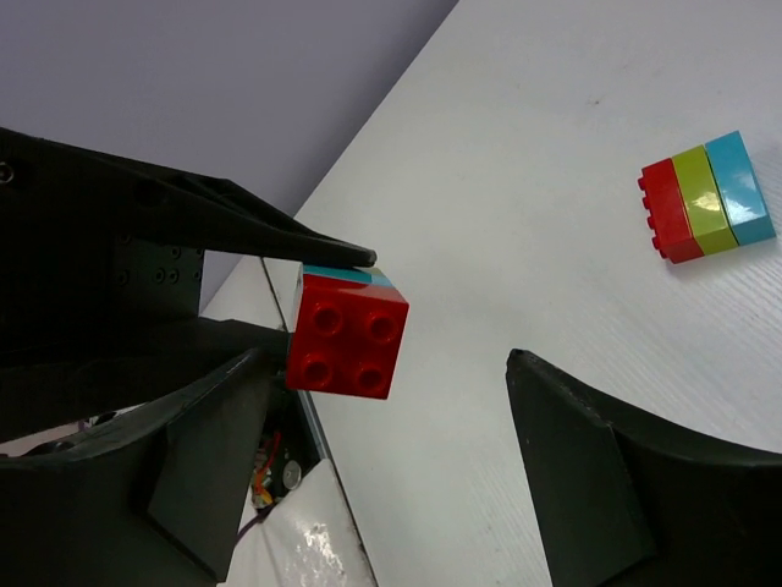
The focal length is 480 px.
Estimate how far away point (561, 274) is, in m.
0.38
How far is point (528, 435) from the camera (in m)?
0.12
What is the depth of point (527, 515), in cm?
34.1
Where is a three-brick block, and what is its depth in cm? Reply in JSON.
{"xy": [704, 202], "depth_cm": 29.8}
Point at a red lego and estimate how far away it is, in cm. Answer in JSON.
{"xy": [675, 241], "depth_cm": 30.4}
